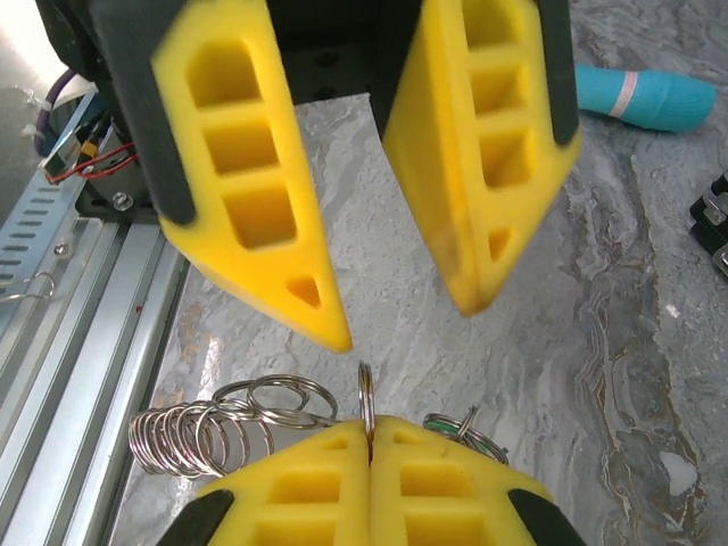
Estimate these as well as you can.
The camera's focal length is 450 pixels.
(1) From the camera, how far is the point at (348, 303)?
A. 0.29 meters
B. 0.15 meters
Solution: A
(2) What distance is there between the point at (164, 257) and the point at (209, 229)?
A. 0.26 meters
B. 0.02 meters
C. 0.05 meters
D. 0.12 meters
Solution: A
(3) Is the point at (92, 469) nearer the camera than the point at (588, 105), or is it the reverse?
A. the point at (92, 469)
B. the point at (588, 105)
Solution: A
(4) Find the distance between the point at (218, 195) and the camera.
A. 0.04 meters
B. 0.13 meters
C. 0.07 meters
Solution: C
